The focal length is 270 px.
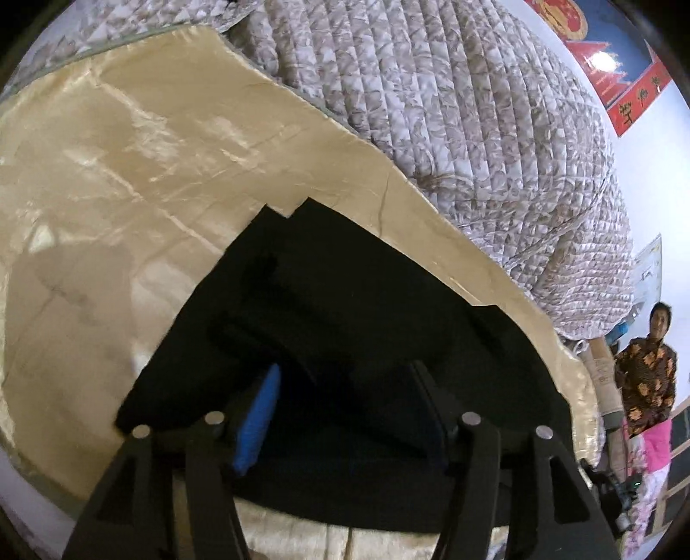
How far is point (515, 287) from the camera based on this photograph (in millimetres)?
468

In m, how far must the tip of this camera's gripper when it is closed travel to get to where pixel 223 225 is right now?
0.107

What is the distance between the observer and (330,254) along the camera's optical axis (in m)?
0.181

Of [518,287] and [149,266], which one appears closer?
[149,266]

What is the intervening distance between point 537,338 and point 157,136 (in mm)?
648

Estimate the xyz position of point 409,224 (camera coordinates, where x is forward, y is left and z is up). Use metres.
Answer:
(0.300, -0.081, 0.085)

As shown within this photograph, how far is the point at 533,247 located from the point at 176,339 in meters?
0.656

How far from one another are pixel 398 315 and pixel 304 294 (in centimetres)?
7.5

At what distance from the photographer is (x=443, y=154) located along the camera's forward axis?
38.7 centimetres

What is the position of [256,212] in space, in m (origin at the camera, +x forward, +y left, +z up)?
(0.169, 0.058, 0.057)

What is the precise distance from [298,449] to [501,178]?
0.506 meters

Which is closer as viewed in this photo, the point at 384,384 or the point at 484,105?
the point at 384,384

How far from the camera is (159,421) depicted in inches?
2.97

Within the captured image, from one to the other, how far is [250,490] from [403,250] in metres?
0.234

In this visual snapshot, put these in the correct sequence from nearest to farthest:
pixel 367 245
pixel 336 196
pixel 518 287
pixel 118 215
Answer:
pixel 118 215 → pixel 367 245 → pixel 336 196 → pixel 518 287

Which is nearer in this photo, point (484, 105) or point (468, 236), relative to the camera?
point (484, 105)

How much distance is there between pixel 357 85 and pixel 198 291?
409mm

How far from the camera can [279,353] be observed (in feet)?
0.405

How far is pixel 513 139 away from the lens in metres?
0.340

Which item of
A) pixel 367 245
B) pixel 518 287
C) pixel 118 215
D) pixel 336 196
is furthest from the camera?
pixel 518 287

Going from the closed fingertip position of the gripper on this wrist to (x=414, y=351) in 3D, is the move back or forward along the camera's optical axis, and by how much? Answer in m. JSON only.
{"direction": "forward", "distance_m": 0.046}

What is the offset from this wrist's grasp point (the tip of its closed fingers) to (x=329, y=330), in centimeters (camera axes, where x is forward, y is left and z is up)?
(1.6, 0.6, 1.5)

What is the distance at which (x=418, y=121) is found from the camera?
14.33 inches

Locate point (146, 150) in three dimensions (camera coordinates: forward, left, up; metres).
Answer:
(0.129, 0.137, 0.103)

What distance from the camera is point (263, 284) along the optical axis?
0.141 m

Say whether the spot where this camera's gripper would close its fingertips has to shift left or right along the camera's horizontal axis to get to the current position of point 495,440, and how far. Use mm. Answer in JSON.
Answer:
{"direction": "right", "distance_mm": 45}

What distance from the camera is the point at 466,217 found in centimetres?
47.7
